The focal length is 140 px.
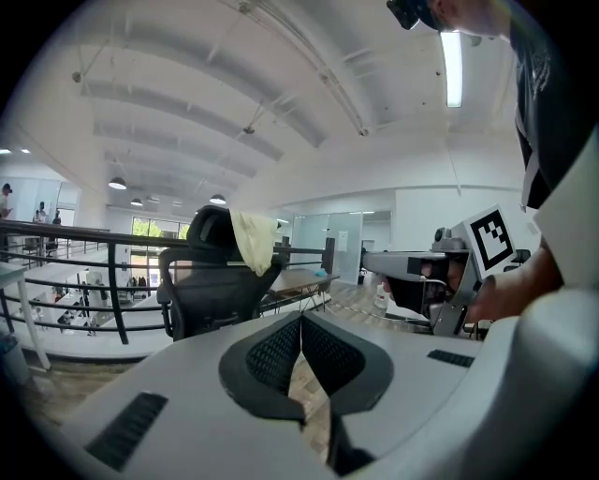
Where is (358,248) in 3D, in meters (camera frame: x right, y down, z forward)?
(1.862, 0.276, 4.251)

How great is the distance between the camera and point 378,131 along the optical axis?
220.9 centimetres

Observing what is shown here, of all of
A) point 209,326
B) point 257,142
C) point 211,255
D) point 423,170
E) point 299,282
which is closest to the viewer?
point 211,255

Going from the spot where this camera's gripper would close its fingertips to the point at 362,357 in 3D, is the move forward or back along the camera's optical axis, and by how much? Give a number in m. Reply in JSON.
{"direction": "back", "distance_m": 0.058}

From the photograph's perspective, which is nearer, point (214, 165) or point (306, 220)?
point (214, 165)

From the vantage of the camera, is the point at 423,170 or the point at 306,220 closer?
the point at 423,170

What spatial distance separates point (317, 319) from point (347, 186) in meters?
3.016

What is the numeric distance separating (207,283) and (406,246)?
2.628 metres

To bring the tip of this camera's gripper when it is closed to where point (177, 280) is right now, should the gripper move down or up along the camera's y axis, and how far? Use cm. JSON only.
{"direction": "down", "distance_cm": 8.5}

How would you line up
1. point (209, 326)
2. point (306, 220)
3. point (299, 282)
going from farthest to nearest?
point (306, 220)
point (299, 282)
point (209, 326)

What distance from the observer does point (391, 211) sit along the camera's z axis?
3.834 m

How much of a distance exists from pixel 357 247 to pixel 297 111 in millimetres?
3928

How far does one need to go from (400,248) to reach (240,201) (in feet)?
17.424

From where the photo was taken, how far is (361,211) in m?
4.157

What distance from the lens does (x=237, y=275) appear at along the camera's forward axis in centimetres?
50.1

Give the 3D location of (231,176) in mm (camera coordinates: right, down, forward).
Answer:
(-2478, -2311, 4607)

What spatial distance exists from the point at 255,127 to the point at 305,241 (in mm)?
3886

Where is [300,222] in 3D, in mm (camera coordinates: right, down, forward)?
(43, -669, 5359)

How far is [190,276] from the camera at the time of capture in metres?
0.399

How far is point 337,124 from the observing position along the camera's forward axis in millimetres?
2382

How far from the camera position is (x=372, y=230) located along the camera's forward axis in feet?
14.104

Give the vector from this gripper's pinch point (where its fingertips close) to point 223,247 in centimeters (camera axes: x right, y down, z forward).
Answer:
(-26.8, -2.7, 33.6)

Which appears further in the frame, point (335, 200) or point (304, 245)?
point (304, 245)

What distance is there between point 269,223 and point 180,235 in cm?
699.2

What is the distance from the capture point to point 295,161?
3.567 metres

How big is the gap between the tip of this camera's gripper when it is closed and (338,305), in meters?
3.083

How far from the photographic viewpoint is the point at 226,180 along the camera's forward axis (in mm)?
4785
